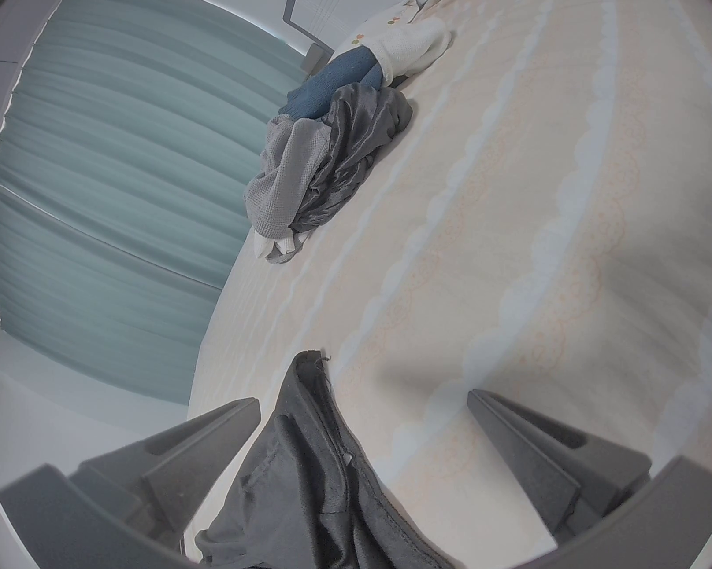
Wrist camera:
[request] What depth does the camera see the spot at pixel (559, 214) at? A rough figure will do.
[reply] Roughly 0.08 metres.
[request] I need to know if the spot at pixel (219, 345) is closer than 1 metre to the camera. (yes/no)
[reply] yes
[request] The spot at pixel (276, 105) is further than the spot at pixel (524, 243) by how much? A rough figure will do.
[reply] About 1.08 metres further away.
[request] What's the depth of the spot at pixel (204, 264) in this frame? A rough figure will do.
[reply] About 1.48 metres.
